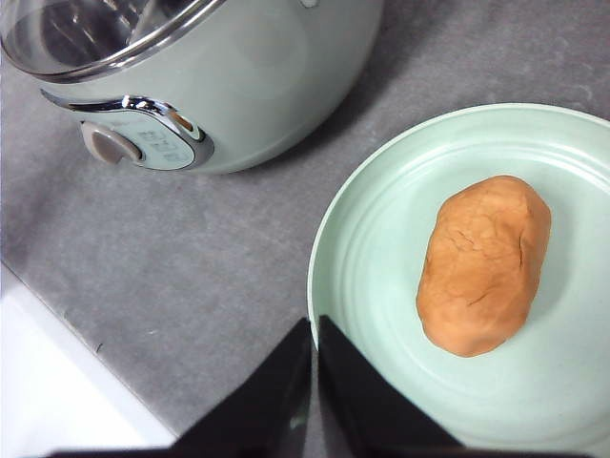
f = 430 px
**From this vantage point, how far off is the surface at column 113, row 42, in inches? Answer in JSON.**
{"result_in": 13.9}

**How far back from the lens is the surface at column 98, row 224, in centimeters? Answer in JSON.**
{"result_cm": 38.8}

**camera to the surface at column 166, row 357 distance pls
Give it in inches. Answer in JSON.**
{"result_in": 12.3}

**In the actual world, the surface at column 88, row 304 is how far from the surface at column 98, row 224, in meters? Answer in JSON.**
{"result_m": 0.073}

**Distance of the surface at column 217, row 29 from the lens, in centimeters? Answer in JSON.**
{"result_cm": 21.5}

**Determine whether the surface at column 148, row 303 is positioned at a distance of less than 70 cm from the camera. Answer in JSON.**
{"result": true}

